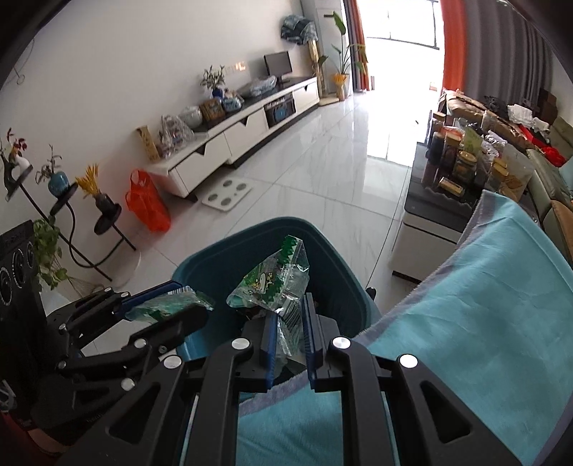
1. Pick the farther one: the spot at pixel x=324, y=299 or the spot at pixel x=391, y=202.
The spot at pixel x=391, y=202
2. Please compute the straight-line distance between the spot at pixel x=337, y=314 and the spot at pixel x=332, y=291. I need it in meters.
Around 0.03 meters
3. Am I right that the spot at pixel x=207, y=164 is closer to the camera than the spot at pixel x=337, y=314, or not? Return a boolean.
False
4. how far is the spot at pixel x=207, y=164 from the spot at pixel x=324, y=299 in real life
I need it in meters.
Around 1.43 meters
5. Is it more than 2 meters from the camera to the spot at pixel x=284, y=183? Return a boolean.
False
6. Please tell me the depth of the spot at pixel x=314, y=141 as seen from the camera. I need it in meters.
Around 1.76 meters
